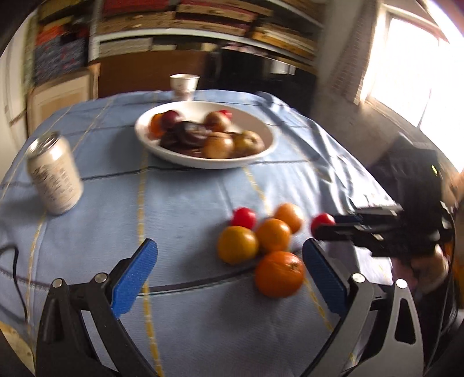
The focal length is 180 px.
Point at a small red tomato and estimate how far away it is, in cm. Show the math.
Position in the image: (244, 217)
Edges: (233, 215), (256, 220)
Apparent span = √((256 − 233)² + (220 − 215)²) = 24 px
Actual span ≈ 2.5 cm
Distance = focal length × actual span / apparent span = 180 × 2.5 / 24 = 18.8 cm
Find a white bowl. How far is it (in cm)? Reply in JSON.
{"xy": [194, 110], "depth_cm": 38.3}
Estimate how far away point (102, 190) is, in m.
0.193
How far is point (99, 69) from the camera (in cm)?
74.4
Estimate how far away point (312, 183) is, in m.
0.295
